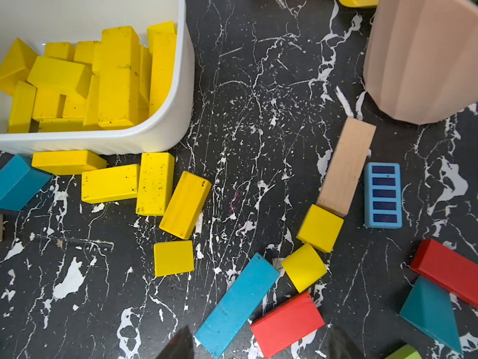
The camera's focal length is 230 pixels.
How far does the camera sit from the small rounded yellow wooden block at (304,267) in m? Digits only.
0.20
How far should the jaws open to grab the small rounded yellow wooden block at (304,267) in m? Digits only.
0.03
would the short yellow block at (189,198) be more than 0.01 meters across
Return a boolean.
True
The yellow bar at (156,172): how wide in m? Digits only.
0.03
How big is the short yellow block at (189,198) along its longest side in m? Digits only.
0.06
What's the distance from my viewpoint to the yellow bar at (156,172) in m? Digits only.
0.24
